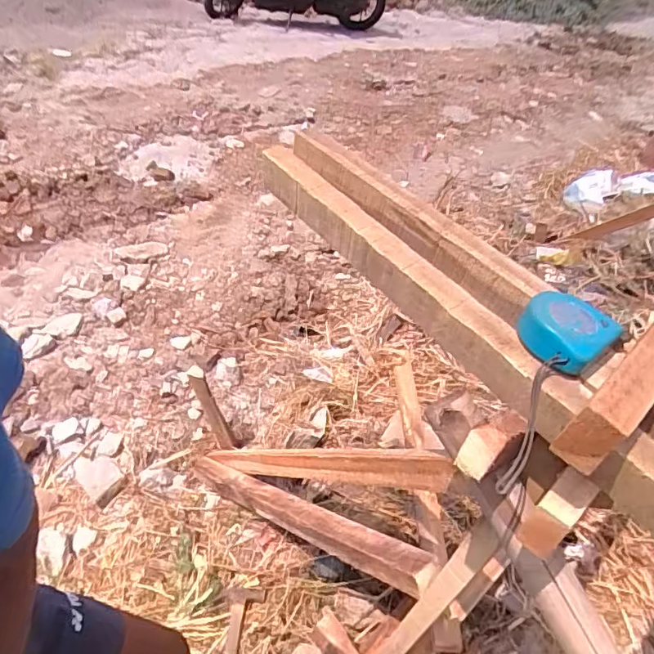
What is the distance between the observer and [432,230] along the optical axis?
0.600 m

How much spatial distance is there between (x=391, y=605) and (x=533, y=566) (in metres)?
0.774

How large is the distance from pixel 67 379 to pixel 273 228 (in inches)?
46.30

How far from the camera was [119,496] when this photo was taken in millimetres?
1378

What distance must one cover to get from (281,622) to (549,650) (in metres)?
0.608

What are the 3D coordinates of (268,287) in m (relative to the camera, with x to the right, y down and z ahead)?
(-0.240, -0.163, 2.066)

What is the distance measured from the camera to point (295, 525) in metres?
1.080

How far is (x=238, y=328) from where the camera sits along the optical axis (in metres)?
1.898

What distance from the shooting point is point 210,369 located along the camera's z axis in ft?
5.676

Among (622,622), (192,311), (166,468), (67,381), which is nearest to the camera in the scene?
(622,622)

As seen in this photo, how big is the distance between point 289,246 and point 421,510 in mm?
1401

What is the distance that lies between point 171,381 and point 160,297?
460mm

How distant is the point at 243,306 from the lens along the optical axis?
1983 millimetres

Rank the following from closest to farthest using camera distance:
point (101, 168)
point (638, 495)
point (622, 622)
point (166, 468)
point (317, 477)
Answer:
point (638, 495), point (317, 477), point (622, 622), point (166, 468), point (101, 168)

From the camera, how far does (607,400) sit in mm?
358

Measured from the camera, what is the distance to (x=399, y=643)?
87.3 centimetres

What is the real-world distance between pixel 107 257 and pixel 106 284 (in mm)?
163

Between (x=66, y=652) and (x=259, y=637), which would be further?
(x=259, y=637)

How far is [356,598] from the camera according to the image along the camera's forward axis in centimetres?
118.7

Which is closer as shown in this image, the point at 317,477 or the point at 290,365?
the point at 317,477

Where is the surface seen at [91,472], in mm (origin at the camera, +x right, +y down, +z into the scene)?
(-665, 413, 1427)

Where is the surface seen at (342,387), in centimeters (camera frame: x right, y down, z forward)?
(5.0, 19.1, 158.0)

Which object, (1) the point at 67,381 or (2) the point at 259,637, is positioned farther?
(1) the point at 67,381
